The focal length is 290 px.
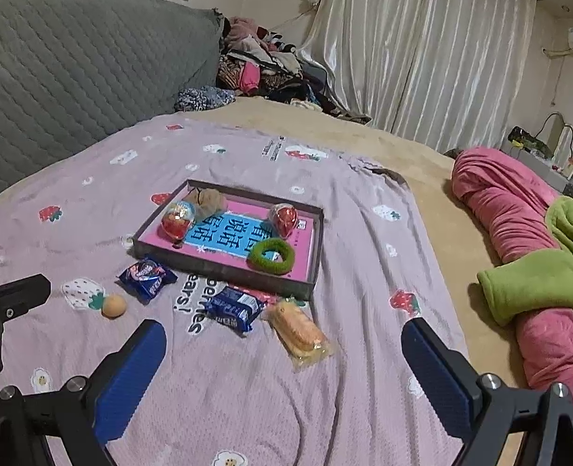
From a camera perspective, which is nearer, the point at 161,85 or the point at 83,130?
the point at 83,130

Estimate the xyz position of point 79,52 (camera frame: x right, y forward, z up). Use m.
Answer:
(-0.658, 0.599, 0.582)

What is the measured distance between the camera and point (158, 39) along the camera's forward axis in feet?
3.23

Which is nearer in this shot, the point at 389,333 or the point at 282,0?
the point at 389,333

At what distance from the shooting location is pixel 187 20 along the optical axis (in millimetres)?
1183

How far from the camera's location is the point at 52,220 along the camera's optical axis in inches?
16.52

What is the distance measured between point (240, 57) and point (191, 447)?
6.779 ft

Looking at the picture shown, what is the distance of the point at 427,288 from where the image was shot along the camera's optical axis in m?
0.49

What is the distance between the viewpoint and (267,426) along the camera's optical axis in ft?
0.81

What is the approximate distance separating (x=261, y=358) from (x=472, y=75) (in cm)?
307.0

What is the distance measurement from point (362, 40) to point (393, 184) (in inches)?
82.72

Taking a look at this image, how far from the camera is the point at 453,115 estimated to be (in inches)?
92.57

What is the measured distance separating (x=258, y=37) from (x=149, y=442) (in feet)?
7.79

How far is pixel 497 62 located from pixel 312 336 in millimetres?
3205

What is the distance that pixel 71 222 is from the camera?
43.3 cm

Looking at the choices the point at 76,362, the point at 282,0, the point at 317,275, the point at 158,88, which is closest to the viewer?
the point at 76,362

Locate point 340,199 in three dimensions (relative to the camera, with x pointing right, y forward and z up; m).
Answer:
(0.129, 0.675, 0.080)

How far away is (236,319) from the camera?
0.34 meters

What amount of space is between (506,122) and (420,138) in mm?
1091

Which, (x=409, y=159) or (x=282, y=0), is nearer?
(x=409, y=159)

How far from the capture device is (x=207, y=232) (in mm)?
512

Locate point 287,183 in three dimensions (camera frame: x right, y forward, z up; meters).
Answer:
(0.002, 0.706, 0.123)

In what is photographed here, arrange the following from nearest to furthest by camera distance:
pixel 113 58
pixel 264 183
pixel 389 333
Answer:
pixel 389 333 < pixel 264 183 < pixel 113 58
